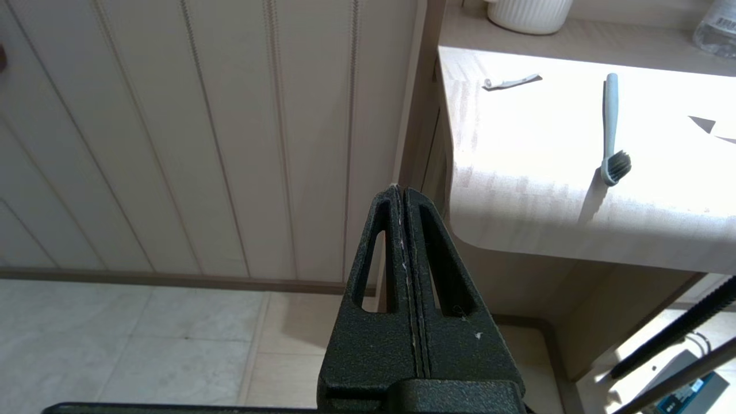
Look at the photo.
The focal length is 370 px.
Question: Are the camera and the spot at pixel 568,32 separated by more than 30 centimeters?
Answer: yes

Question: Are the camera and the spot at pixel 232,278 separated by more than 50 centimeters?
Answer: yes

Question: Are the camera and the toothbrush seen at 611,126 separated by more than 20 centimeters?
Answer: yes

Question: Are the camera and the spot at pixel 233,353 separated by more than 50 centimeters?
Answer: yes

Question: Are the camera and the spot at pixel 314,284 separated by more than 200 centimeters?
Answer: no

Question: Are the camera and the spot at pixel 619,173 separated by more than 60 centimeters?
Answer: no

